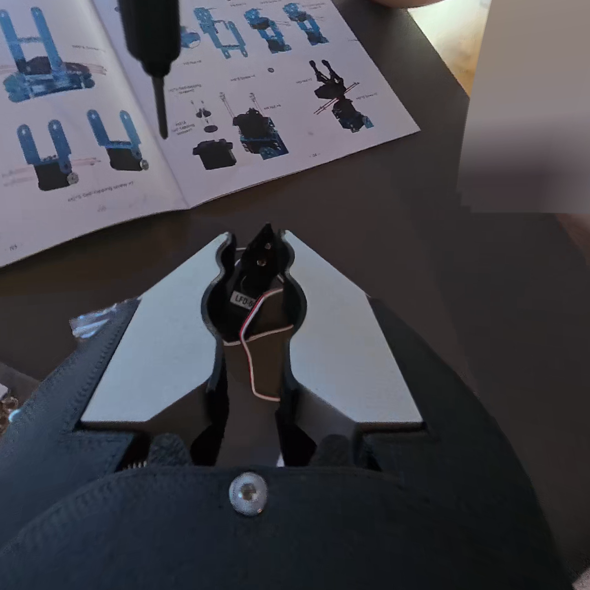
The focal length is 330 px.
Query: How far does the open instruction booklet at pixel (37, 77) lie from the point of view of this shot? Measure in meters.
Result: 0.184 meters from the camera.
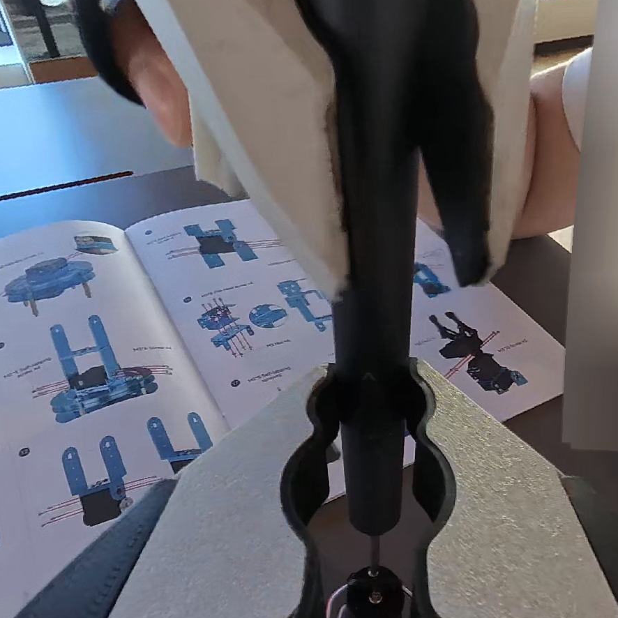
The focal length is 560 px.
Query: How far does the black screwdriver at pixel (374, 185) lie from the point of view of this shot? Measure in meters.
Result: 0.088 meters from the camera.
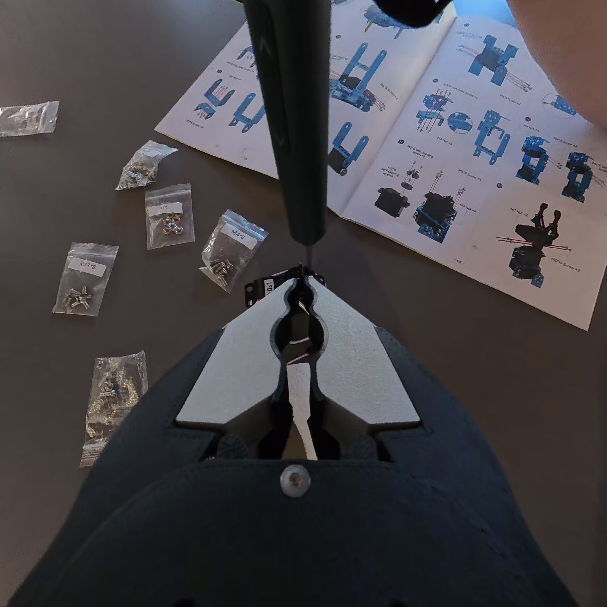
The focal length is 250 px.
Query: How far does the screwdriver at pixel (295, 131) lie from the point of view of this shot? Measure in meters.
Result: 0.065 meters from the camera.
